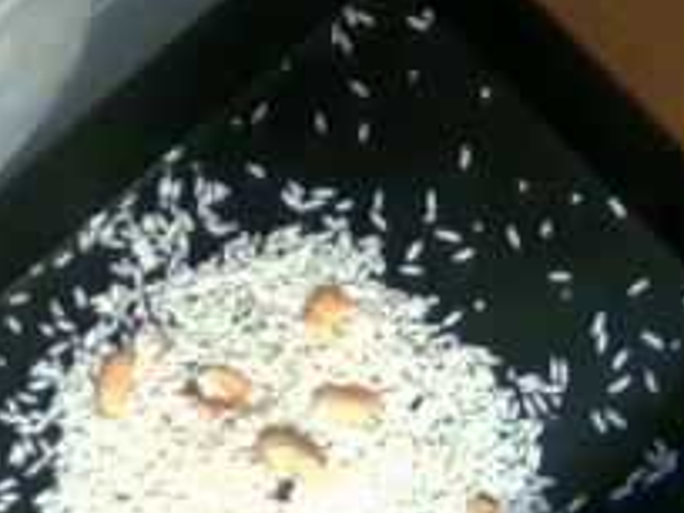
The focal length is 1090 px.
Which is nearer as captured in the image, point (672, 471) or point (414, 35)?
point (672, 471)

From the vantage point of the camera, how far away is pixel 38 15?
28.3cm

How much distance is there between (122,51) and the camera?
1.034 feet

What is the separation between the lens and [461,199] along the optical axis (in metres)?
0.327

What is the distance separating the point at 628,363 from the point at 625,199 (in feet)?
0.155

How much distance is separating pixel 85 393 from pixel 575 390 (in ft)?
0.470

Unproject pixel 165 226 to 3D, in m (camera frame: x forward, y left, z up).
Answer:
(0.333, 0.055, 0.009)

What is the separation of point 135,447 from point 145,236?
64 millimetres

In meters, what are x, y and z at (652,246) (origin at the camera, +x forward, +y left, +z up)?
(0.320, -0.088, 0.003)

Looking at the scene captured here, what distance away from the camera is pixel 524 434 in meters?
0.312

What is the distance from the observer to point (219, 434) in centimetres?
31.8

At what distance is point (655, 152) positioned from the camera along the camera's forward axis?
0.298 meters

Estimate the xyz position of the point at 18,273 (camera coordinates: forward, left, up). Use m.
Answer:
(0.331, 0.101, -0.005)

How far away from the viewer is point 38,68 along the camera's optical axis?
30.1 cm

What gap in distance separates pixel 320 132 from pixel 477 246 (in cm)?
5.9

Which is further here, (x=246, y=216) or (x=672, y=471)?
(x=246, y=216)

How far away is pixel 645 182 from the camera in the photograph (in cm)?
31.1

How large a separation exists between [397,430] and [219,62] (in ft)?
0.394

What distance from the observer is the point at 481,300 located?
1.052 ft

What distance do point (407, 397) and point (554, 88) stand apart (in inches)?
3.85
